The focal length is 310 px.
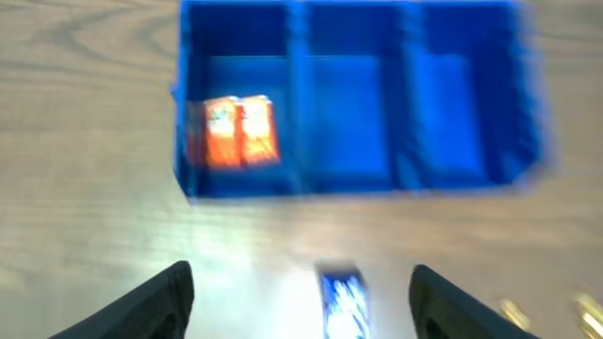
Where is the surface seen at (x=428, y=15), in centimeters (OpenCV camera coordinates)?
(12.2, -14.2, 27.8)

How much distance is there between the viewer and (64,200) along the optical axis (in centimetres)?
29.5

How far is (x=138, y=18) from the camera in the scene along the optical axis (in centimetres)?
33.8

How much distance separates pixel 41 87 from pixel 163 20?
5.68 inches

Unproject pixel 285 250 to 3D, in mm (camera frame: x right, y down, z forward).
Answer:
(-10, 78, 299)

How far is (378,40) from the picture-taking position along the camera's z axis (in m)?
0.314

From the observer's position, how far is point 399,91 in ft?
0.942

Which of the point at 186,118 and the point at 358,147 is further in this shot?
the point at 358,147

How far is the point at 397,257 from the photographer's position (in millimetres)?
304

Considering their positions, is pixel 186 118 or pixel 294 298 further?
pixel 294 298

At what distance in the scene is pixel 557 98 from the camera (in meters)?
0.352

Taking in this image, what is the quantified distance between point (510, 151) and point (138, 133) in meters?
0.356

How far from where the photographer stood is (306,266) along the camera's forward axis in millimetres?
297

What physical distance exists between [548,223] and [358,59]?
26.9 cm

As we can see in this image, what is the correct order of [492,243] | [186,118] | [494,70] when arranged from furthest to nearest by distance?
[492,243], [494,70], [186,118]

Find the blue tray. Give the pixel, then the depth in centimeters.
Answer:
(358, 112), 33.0 centimeters

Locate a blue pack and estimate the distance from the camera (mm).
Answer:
(341, 300), 269 mm

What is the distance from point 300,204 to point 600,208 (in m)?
0.327

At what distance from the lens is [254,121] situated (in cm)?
28.9
